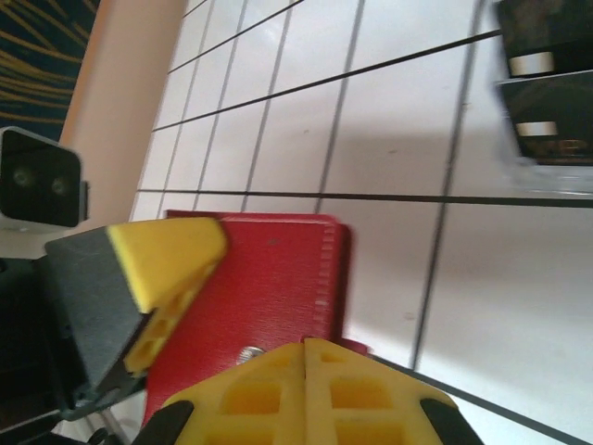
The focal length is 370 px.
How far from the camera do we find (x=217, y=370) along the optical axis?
130 mm

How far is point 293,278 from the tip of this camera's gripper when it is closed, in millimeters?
35

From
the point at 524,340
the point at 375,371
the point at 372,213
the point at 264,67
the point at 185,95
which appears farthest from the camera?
the point at 185,95

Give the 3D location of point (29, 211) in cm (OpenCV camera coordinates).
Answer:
(-12.2, -0.7, 16.5)

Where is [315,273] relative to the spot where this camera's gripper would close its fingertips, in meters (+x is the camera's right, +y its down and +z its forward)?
(0.004, -0.019, 0.026)

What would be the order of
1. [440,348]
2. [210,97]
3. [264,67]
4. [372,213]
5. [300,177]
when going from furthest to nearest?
[210,97] → [264,67] → [300,177] → [372,213] → [440,348]

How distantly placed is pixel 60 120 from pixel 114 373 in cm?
57.6

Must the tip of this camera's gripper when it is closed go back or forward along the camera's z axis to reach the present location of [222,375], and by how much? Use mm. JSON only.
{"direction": "back", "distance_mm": 21}

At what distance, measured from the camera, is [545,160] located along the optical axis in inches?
6.75

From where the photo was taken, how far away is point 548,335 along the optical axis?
0.532 feet

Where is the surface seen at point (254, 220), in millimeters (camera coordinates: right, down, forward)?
(-16, -2, 137)

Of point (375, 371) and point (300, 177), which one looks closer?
point (375, 371)

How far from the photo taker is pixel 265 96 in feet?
1.218

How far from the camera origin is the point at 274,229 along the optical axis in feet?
0.430

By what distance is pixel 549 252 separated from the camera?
16.8cm

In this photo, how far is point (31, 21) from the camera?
53.5 cm

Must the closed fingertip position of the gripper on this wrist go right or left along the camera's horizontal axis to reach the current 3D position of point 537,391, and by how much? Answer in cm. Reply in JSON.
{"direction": "right", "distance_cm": 10.5}

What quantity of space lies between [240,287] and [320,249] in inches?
1.34

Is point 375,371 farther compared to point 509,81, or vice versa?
point 509,81

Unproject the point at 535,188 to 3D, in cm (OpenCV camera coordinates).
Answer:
(11.7, -1.8, 17.8)

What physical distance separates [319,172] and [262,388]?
23.3cm

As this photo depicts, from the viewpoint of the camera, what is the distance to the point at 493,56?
208mm

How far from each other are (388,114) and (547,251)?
0.439 ft

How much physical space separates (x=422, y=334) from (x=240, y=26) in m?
0.416

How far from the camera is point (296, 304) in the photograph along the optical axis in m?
0.120

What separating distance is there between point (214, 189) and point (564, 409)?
1.132 ft
